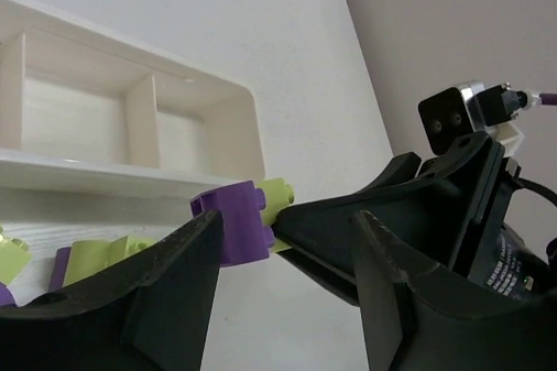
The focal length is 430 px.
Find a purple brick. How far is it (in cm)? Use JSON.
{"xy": [239, 202], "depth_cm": 17.2}
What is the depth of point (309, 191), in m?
0.508
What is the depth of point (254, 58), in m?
0.502
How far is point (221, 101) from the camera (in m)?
0.377
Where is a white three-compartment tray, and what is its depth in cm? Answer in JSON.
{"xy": [68, 106], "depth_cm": 29.7}
